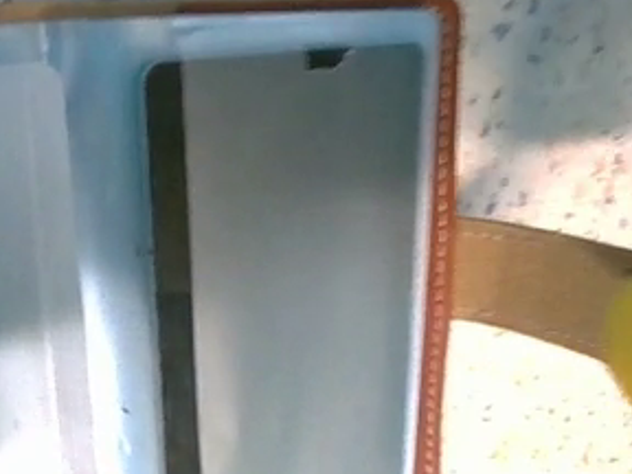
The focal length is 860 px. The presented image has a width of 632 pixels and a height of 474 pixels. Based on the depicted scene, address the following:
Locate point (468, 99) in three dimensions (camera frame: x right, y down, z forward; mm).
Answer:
(29, -26, 167)

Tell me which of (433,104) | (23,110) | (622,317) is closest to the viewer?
(23,110)

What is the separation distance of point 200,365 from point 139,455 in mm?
16

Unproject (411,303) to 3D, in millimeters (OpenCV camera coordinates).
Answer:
(17, 12, 157)

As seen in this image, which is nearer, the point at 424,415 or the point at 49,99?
the point at 49,99

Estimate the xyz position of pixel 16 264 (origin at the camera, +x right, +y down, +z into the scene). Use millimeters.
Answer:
(-38, 3, 106)

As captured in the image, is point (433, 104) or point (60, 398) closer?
point (60, 398)

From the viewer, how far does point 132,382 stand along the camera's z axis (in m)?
0.12

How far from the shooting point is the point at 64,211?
0.11 m

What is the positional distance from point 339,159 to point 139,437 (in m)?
0.05

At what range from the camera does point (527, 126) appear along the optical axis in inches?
7.07

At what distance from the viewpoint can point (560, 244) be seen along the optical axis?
0.504 feet

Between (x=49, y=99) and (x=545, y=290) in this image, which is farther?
(x=545, y=290)

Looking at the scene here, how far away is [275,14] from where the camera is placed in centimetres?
12.5

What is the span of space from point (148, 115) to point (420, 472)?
0.325 ft

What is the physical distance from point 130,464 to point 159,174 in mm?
43

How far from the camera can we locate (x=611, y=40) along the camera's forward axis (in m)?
0.19

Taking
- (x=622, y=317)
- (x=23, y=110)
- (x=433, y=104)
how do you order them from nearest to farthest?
(x=23, y=110), (x=622, y=317), (x=433, y=104)

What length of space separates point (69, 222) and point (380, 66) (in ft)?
0.19

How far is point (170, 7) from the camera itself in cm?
12.4

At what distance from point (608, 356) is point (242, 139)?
0.213 feet

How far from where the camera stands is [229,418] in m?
0.13

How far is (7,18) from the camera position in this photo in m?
0.11
